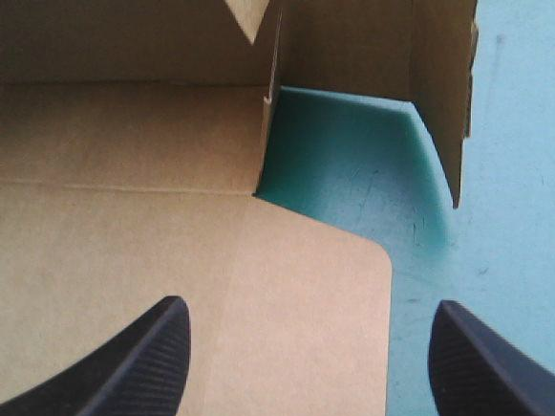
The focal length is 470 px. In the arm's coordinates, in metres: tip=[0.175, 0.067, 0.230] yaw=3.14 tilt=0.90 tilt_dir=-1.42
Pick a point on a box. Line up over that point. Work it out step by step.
Box: at (137, 102)
Where the gripper would land: (355, 406)
Offset right in the picture ≈ -0.162 m
Offset up in the picture ≈ 0.223 m
Picture right, in the arm's axes = (cos(yaw), sin(yaw)) = (cos(3.14), sin(3.14)) = (-1.000, 0.002)
Picture up, in the arm's axes = (-sin(yaw), cos(yaw)) = (-0.002, -1.000)
Move = offset right · picture right + offset up · picture up = -0.162 · (-1.000, 0.002) + 0.223 · (-0.002, -1.000) = (0.162, -0.223) m
Target = tip + move = (0.175, 0.067) + (0.162, -0.223) = (0.337, -0.156) m
Distance to move = √(0.162² + (-0.223)²) = 0.276 m
Lined up to begin with (within 0.02 m)? 0.276 ≥ 0.02, so no
